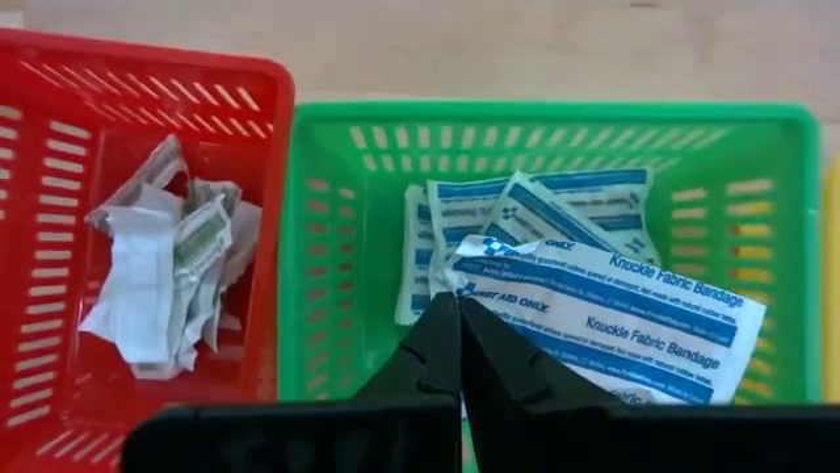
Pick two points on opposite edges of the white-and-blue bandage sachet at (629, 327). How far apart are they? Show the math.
Actual size ≈ 8.4 cm
Endpoints: (448, 267), (746, 366)
Apparent size = √((746 − 448)² + (366 − 267)²) = 314 px
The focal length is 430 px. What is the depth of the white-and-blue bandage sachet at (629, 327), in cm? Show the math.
Distance from the camera = focal length × actual size / apparent size = 430 × 8.4 / 314 = 11.5 cm
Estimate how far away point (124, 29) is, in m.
0.179
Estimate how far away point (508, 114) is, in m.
0.121
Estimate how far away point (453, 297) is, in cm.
10.6
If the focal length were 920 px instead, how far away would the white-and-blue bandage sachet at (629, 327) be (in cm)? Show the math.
Distance from the camera = focal length × actual size / apparent size = 920 × 8.4 / 314 = 24.6 cm
